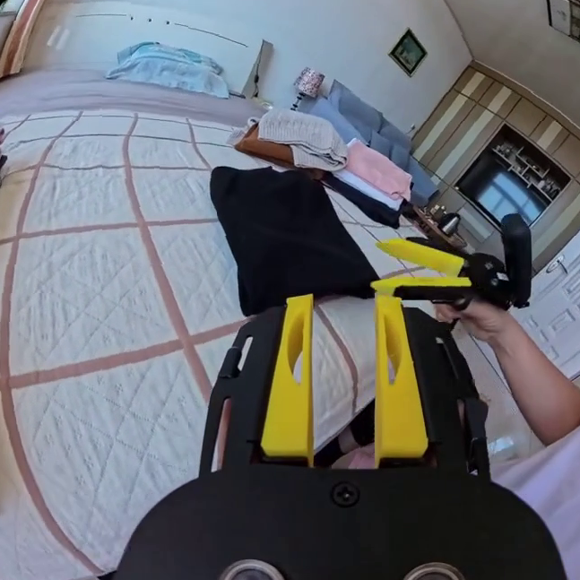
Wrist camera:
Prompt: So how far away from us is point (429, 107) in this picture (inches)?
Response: 116.0 inches.

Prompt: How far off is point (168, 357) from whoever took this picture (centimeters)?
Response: 22.3 centimeters.

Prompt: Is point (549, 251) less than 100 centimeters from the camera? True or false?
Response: False.

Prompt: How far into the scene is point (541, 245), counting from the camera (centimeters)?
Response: 232.6 centimeters.

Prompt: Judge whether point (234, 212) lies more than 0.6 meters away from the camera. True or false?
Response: False.

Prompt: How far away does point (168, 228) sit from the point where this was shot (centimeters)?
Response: 34.0 centimeters.

